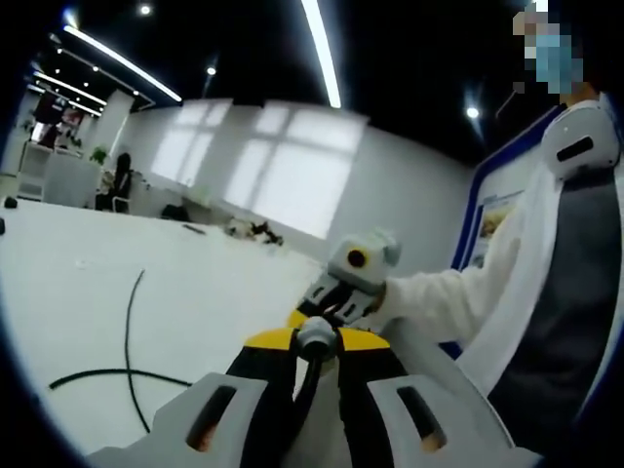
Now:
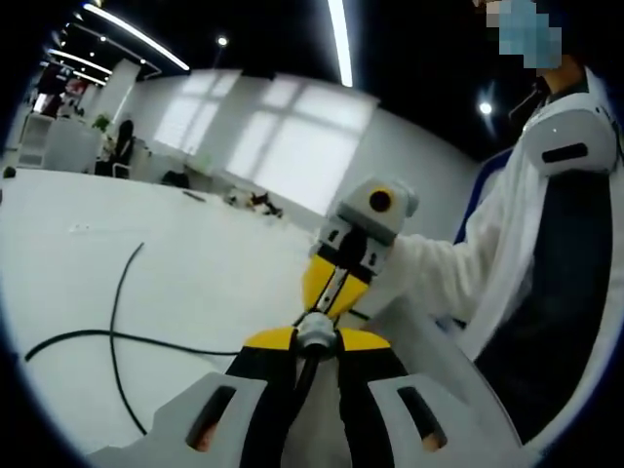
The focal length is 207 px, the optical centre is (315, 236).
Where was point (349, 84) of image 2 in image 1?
[337, 105]
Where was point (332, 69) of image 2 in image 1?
[320, 92]
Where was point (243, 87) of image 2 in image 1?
[235, 116]
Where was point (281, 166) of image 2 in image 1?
[278, 193]
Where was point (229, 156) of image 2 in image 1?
[226, 186]
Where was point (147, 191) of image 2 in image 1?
[148, 226]
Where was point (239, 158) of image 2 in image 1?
[236, 187]
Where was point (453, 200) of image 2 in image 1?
[451, 209]
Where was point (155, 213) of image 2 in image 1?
[156, 247]
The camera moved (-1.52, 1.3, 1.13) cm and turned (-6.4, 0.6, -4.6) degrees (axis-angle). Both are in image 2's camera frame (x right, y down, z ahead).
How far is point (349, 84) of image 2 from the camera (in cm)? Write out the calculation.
Match in image 1: (337, 105)
Lens distortion: too large to triangulate
Estimated depth ≈ 205.9 cm
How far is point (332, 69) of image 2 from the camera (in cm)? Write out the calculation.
Match in image 1: (320, 92)
Lens distortion: too large to triangulate
Estimated depth ≈ 221.7 cm
